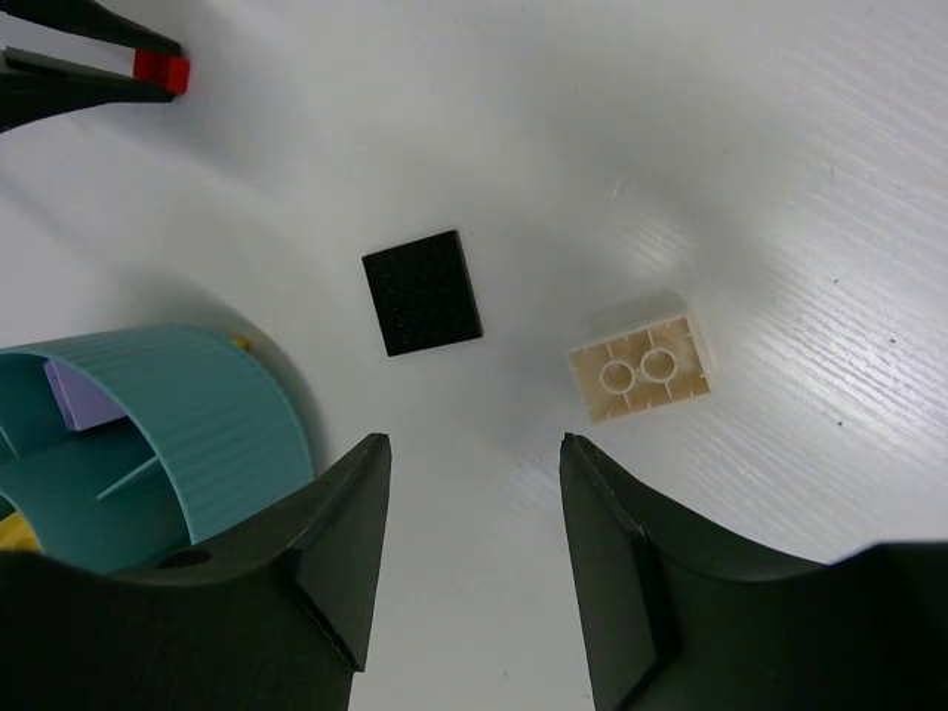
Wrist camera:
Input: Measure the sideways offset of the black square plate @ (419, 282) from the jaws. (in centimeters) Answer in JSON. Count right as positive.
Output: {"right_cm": -2.5}
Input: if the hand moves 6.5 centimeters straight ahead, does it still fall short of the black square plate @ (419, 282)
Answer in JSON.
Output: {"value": true}
